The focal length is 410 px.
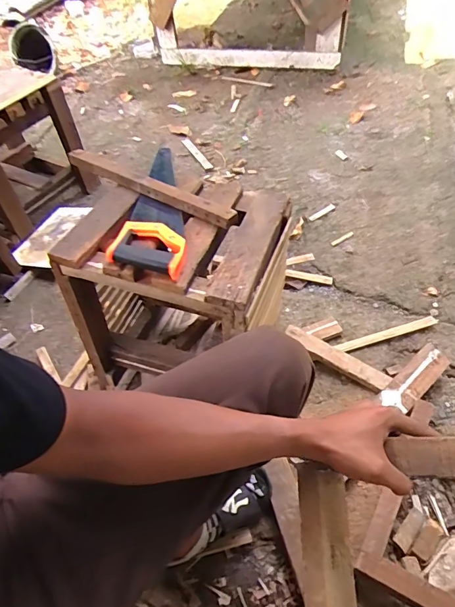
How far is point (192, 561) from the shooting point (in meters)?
0.769

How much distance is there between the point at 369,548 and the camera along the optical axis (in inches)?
27.20

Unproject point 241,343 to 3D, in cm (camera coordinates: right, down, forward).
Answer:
(1.8, 5.0, 50.9)

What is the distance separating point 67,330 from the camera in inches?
44.28

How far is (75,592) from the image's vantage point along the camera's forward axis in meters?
0.404

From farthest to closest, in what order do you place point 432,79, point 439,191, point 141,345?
point 432,79 > point 439,191 > point 141,345

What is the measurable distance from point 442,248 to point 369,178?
1.388ft

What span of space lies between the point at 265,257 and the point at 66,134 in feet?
3.583

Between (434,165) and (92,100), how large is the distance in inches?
65.68

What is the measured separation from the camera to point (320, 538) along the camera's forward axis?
1.491 ft

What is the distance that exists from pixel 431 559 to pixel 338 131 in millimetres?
1540

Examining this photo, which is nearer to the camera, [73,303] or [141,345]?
[73,303]

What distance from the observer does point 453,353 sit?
100.8cm

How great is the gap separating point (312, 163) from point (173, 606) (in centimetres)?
144.4

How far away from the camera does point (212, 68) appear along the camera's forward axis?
217.3cm

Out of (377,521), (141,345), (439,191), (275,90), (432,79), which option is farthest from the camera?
(275,90)

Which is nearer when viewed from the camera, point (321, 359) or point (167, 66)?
point (321, 359)

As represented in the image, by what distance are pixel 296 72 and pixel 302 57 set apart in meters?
0.097

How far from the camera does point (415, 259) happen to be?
1.223 m

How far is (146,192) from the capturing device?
2.598 feet

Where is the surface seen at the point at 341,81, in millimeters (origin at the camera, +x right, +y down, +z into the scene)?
(566, -1101, 2025)

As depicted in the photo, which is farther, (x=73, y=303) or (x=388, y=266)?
(x=388, y=266)

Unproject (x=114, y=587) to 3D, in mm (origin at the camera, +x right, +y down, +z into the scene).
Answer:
(-116, 290, 417)
